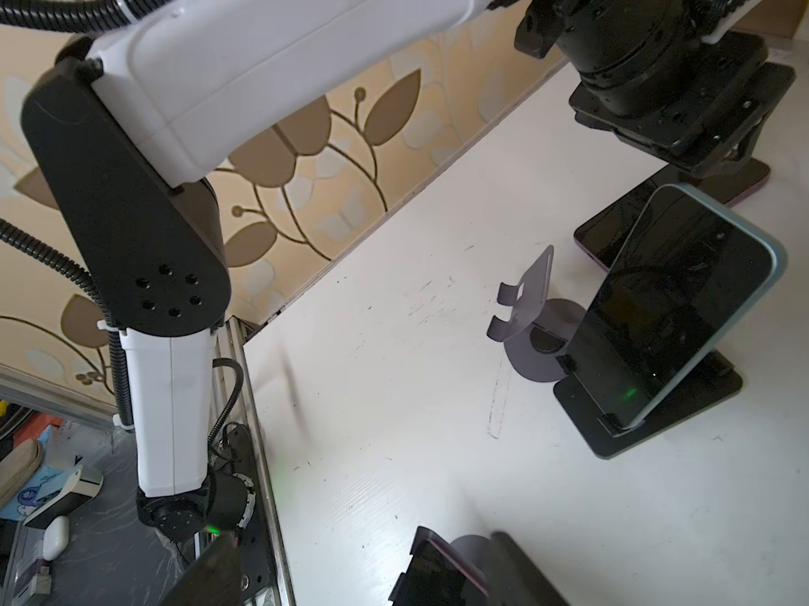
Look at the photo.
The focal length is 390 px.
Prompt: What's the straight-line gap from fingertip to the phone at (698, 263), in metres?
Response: 0.224m

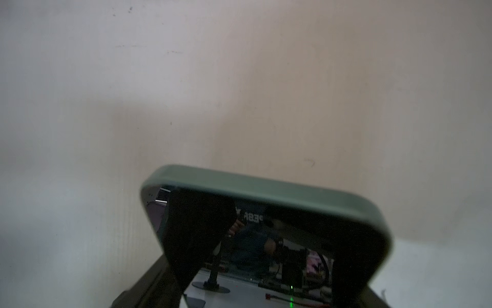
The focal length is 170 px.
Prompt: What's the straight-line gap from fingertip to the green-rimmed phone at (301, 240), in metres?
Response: 0.043m

